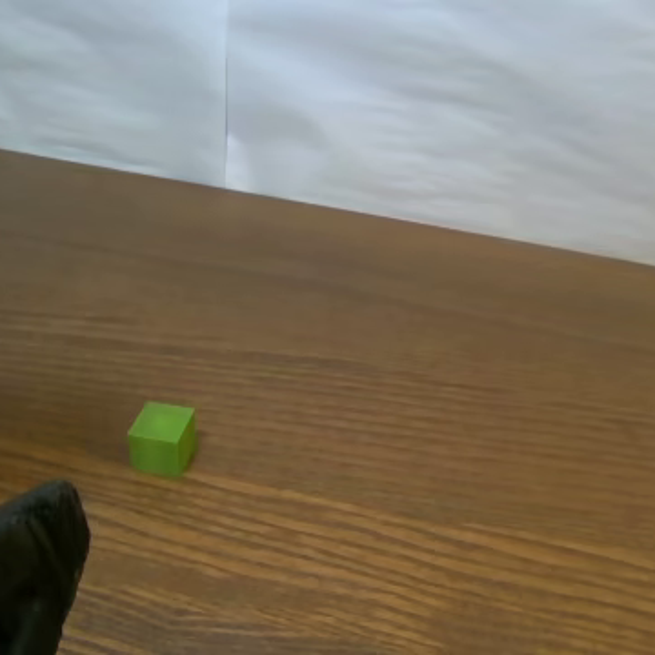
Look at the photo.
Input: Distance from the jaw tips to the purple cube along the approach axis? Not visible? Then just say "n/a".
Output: n/a
